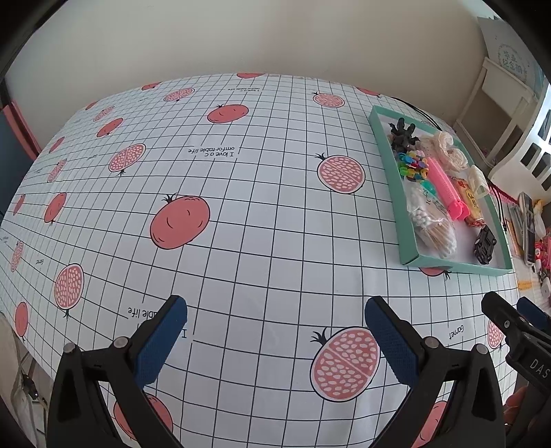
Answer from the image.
The tablecloth seen at (x=261, y=241) has a depth from the camera of 20.1 centimetres.
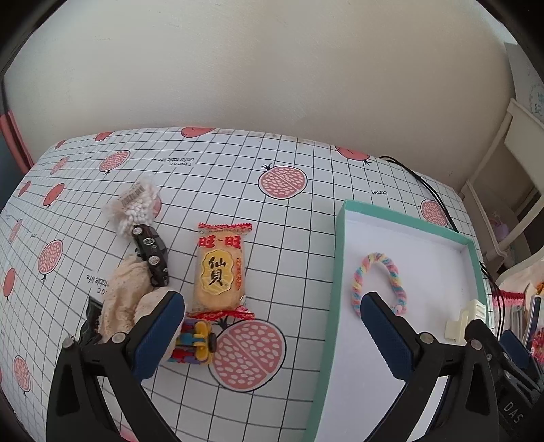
The black toy car seen at (x=151, y=251) has a depth from the camera of 17.1 centimetres.
